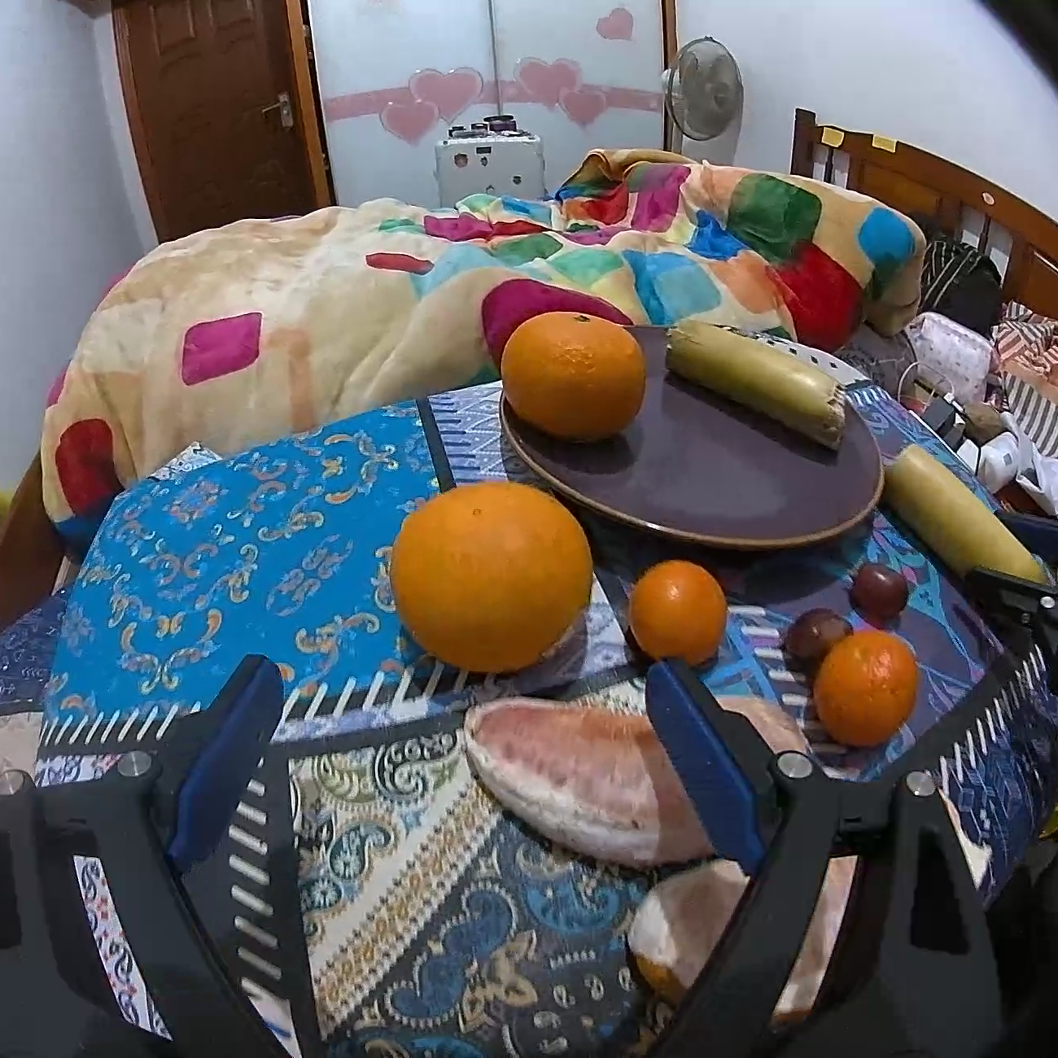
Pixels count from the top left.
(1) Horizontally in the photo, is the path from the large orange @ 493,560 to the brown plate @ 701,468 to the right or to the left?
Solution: Right.
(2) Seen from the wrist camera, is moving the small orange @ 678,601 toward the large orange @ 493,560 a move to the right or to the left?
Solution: Left.
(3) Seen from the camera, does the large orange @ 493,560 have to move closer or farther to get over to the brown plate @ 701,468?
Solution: Farther.
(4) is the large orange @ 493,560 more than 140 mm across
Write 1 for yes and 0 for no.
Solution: 0
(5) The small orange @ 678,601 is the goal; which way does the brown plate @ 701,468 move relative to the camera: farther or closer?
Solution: Closer.
